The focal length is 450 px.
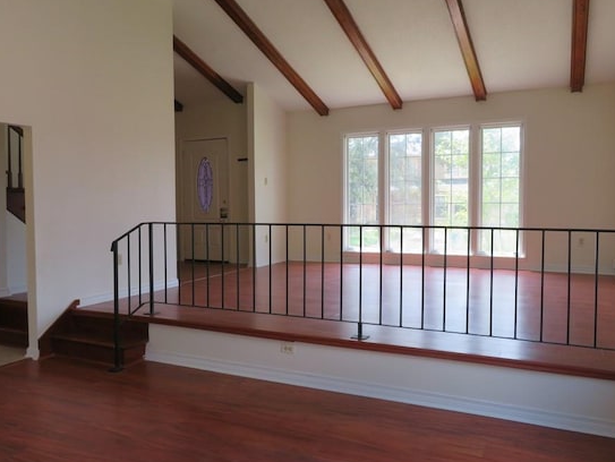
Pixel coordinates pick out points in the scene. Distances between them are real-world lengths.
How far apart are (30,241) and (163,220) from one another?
1.39 meters

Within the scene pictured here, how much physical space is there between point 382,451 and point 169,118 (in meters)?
3.95

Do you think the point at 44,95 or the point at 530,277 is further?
the point at 530,277

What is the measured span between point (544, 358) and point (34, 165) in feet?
12.8

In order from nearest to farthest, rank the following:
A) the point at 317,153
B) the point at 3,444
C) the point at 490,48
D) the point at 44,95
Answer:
the point at 3,444
the point at 44,95
the point at 490,48
the point at 317,153

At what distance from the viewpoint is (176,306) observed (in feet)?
13.2

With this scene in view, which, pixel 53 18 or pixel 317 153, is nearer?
pixel 53 18

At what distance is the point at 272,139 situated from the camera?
273 inches

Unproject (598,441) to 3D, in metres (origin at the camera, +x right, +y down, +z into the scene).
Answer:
(1.52, 1.09, 2.29)

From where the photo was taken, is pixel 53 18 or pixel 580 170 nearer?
pixel 53 18

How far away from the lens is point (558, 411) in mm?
2436

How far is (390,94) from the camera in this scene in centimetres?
619

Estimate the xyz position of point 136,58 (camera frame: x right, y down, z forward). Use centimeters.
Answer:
(-169, -171, 445)

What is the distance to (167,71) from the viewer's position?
480cm

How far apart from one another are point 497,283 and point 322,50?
11.5 feet

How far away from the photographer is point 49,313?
3793 millimetres

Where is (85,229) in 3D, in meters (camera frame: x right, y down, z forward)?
(-1.97, -0.02, 4.04)

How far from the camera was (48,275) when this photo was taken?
3.77m

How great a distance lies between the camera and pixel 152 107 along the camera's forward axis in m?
4.64

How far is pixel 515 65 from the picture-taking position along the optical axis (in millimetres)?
5299

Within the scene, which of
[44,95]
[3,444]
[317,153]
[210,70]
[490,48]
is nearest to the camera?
[3,444]

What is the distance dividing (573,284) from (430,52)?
10.2ft

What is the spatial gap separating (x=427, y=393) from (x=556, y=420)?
2.31 feet
